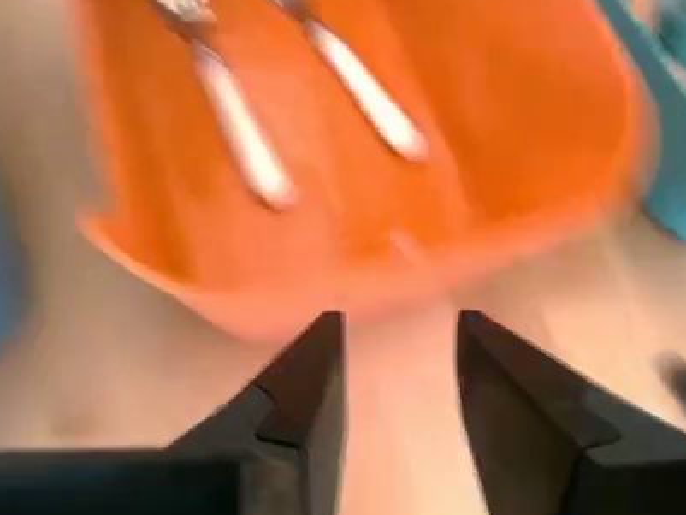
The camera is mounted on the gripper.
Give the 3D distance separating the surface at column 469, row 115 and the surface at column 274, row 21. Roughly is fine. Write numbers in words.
One hundred twenty-seven millimetres
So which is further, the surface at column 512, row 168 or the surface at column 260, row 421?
The surface at column 512, row 168
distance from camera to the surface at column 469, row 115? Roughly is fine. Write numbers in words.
Three hundred one millimetres
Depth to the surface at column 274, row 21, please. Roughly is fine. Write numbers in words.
Three hundred twenty-five millimetres
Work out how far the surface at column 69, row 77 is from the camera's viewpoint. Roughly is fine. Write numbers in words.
Two hundred ninety-seven millimetres
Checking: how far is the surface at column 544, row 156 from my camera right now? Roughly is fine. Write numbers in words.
Two hundred fifty-one millimetres
